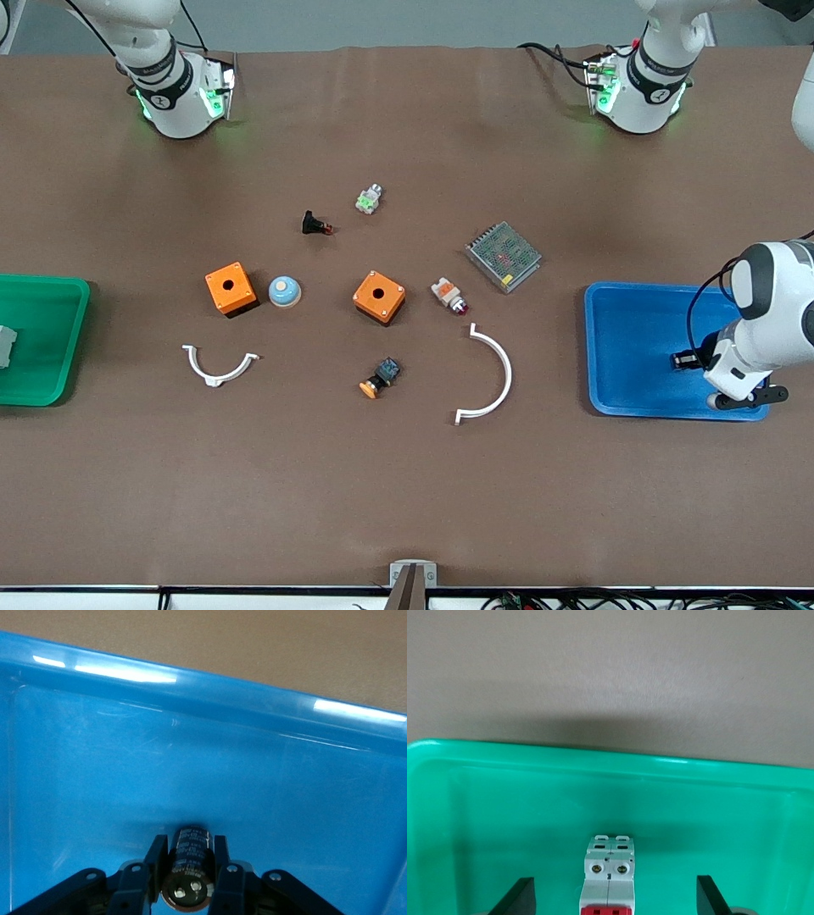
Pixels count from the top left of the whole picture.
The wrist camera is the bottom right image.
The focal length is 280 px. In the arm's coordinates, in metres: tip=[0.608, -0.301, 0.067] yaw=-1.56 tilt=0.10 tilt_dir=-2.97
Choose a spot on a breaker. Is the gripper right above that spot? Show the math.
Breaker: at (609, 900)
Where the gripper would land: (617, 853)
Error right in the picture ~ -0.005 m
Error up in the picture ~ -0.019 m
Picture right, in the arm's axes = (cos(yaw), sin(yaw)) = (cos(-1.56), sin(-1.56)) = (0.011, -1.000)
Picture up, in the arm's axes = (-sin(yaw), cos(yaw)) = (1.000, 0.011)
Move = error right * picture right + error up * picture up = -0.005 * (0.011, -1.000) + (-0.019) * (1.000, 0.011) = (-0.019, 0.005) m
Goal = tip + move = (0.608, -0.301) + (-0.019, 0.005) = (0.589, -0.296) m
Length of the move = sqrt((-0.019)**2 + 0.005**2) = 0.01965 m
Lined up (within 0.02 m)? 0.01965 < 0.02, so yes
